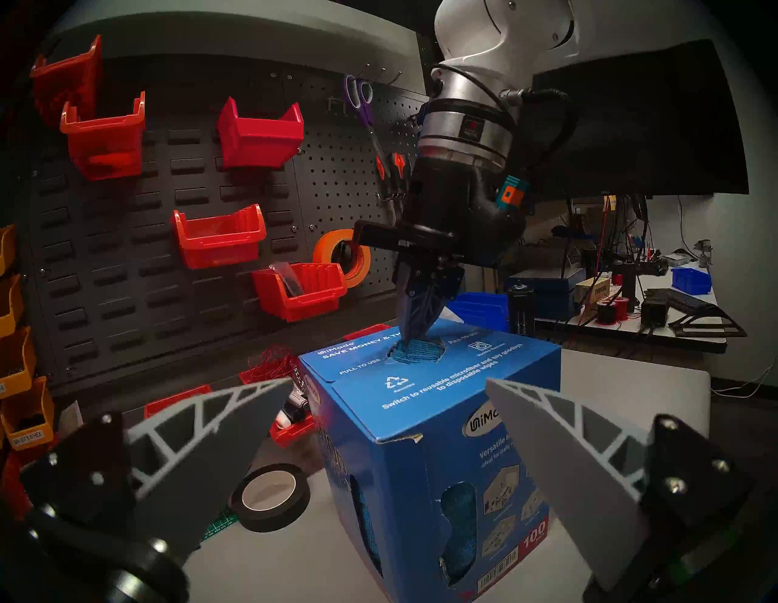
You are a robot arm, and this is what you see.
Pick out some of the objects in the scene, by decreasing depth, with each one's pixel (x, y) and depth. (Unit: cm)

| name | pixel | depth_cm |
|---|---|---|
| red spool | [621, 303] | 84.2 |
| blue plastic bin | [487, 310] | 72.3 |
| orange tape roll | [324, 249] | 54.5 |
| purple scissors | [358, 93] | 52.7 |
| red wire bundle | [277, 361] | 52.1 |
| red plastic bin | [323, 285] | 49.4 |
| red plastic bin | [150, 409] | 39.0 |
| red plastic bin | [284, 437] | 38.7 |
| black tape roll | [270, 497] | 38.3 |
| red plastic bin | [245, 142] | 38.2 |
| red plastic bin | [234, 238] | 35.4 |

